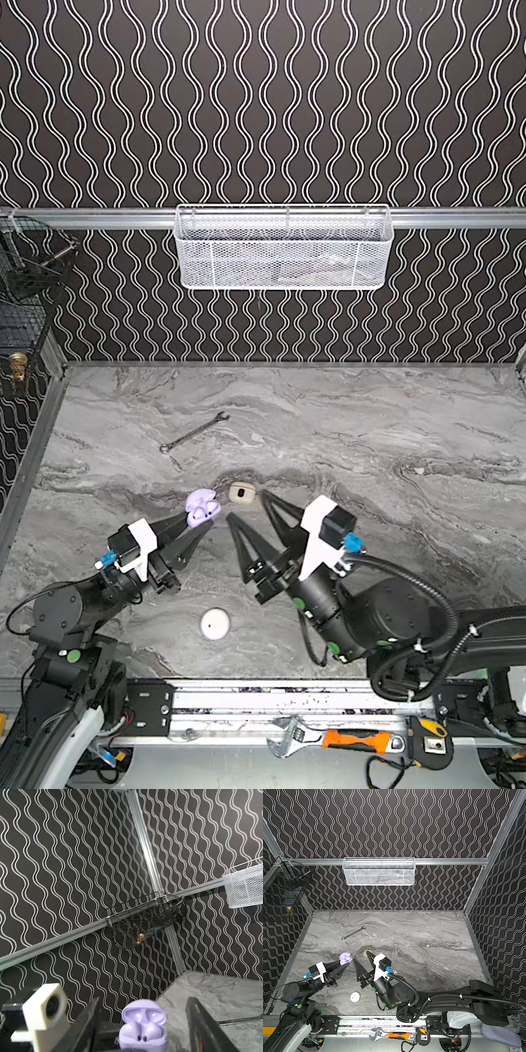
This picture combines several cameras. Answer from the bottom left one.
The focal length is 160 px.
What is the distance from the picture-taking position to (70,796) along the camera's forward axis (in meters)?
0.62

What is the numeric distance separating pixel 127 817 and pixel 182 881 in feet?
1.36

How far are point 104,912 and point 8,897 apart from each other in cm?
30.5

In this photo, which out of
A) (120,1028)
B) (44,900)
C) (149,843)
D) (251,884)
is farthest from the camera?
(149,843)

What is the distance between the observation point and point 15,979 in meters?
0.48

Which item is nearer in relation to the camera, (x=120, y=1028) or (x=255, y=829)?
(x=120, y=1028)

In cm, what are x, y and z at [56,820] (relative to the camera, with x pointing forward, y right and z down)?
(58.1, -26.6, -33.6)

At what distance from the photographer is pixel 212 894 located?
2.172 feet

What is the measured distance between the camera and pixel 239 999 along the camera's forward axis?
534 millimetres

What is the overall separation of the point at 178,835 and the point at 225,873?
0.29 m

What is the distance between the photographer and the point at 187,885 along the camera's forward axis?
73.8 centimetres

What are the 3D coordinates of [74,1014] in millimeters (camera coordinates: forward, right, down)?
(565, -194, 305)

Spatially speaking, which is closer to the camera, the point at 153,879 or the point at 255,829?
the point at 255,829

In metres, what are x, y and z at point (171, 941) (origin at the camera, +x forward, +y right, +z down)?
(0.886, 0.229, 0.113)

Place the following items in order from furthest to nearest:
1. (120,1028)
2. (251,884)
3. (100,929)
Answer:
(100,929) → (251,884) → (120,1028)

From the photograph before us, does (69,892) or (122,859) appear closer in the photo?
(69,892)

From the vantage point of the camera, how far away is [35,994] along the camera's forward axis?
168mm

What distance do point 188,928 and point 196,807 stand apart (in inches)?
20.14

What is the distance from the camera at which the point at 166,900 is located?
816 mm

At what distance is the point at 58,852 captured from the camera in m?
0.58

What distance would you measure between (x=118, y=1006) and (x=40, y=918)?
1.441ft

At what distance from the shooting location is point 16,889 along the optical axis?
499 mm

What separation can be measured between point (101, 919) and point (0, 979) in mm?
341
